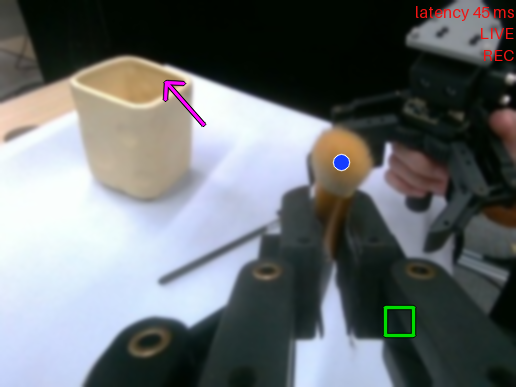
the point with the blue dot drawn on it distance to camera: 7.2 centimetres
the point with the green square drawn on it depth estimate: 6.8 centimetres
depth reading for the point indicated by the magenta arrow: 35.5 centimetres
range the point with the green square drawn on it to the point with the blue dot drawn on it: 3.4 centimetres
